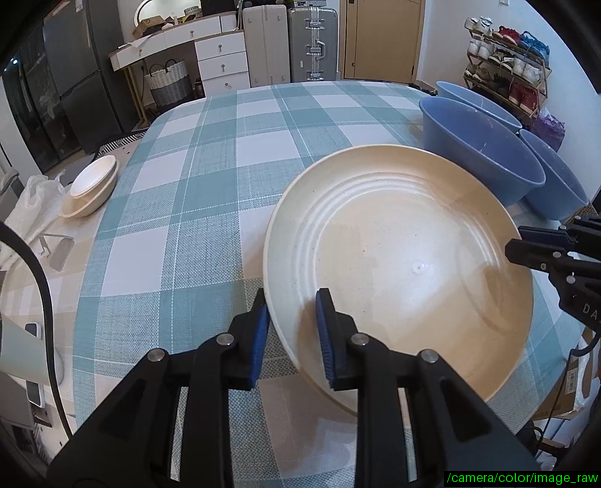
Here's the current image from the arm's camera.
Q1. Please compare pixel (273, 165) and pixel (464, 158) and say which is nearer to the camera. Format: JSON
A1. {"value": "pixel (464, 158)"}

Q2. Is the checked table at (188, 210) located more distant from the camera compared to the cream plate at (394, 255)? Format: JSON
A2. {"value": true}

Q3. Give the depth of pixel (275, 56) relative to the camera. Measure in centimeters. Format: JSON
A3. {"value_cm": 139.2}

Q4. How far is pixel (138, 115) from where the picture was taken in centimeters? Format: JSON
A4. {"value_cm": 170.5}

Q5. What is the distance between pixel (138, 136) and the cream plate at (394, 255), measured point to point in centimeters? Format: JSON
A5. {"value_cm": 216.7}

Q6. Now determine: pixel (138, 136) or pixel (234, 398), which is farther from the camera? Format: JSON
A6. {"value": "pixel (138, 136)"}

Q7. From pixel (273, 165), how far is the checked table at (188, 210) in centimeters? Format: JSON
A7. {"value_cm": 11.6}

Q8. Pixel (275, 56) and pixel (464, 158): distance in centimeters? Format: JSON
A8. {"value_cm": 182.6}

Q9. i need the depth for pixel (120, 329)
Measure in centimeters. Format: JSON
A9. {"value_cm": 15.1}

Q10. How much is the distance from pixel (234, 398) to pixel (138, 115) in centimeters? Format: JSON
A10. {"value_cm": 256.0}

